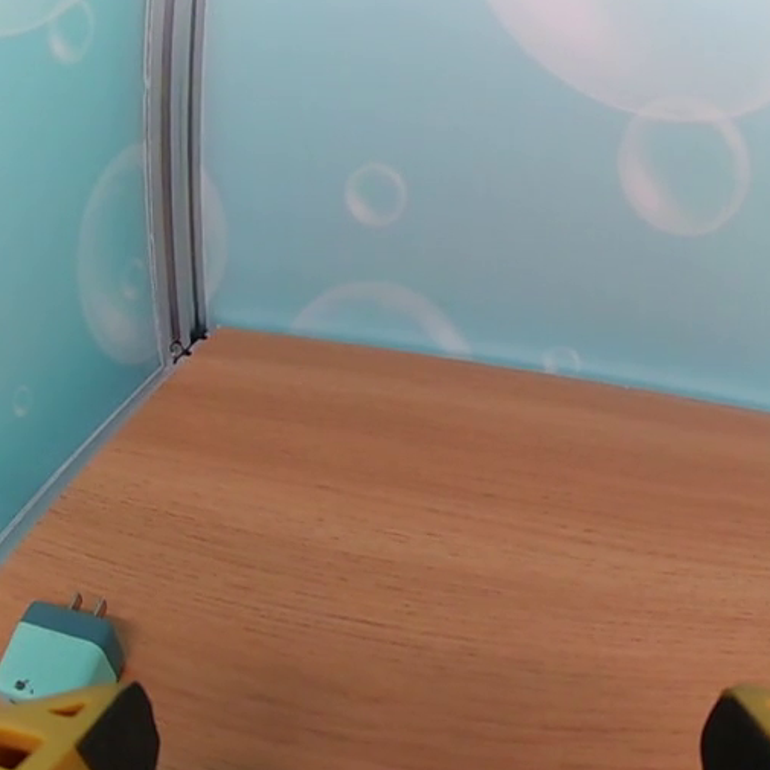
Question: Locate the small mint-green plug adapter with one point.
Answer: x=58, y=653

